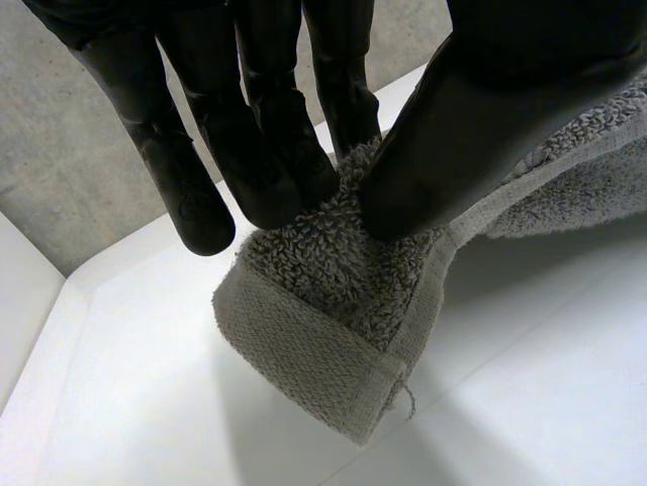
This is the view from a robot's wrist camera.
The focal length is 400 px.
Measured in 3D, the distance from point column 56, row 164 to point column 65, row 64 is 13 cm.
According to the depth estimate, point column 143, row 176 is 60 cm from the camera.
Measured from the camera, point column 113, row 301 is 44 cm away.
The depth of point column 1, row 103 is 51 cm.
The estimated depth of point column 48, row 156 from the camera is 54 cm.
